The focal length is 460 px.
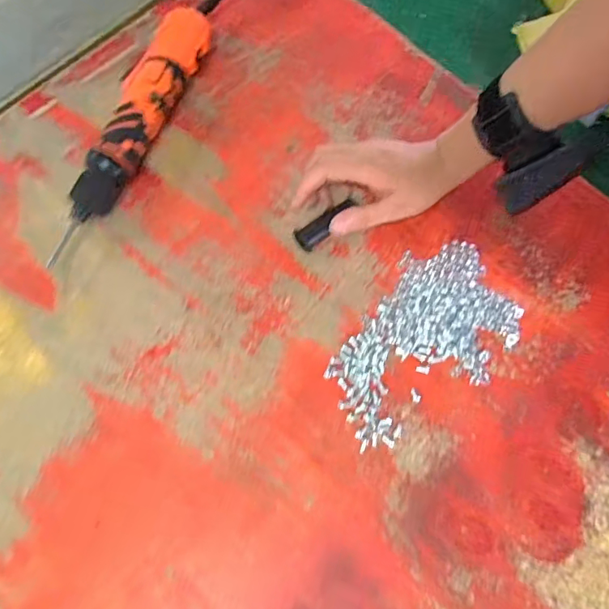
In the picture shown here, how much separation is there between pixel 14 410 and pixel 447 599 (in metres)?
0.379

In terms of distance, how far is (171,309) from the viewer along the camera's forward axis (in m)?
0.415

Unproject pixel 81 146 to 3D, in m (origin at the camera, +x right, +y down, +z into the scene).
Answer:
(-0.221, -0.156, 0.473)

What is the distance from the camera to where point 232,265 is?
16.81 inches

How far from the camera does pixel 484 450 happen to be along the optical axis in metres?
0.375

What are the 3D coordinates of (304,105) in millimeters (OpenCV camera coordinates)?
(0, -201, 482)

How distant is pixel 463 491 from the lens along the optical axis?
365 mm

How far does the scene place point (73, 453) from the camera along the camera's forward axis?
37.4cm

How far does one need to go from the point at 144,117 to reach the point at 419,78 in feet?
0.903

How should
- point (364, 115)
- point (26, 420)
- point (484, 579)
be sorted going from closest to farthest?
point (484, 579)
point (26, 420)
point (364, 115)

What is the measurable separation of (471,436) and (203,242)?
0.291m

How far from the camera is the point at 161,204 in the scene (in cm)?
44.5

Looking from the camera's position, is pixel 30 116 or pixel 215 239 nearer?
pixel 215 239

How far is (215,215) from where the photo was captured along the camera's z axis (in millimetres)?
442

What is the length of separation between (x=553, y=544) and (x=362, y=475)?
0.156 meters

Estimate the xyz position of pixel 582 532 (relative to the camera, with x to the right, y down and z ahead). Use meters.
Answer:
(0.219, 0.180, 0.354)

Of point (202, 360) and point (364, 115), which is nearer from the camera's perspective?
point (202, 360)

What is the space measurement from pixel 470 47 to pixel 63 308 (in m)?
1.780

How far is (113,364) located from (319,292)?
19.0cm

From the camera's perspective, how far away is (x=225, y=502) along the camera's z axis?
14.28 inches

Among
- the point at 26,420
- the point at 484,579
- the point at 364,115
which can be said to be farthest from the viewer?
the point at 364,115

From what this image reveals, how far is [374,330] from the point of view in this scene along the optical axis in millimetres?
401

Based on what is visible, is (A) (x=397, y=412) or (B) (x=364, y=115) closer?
(A) (x=397, y=412)
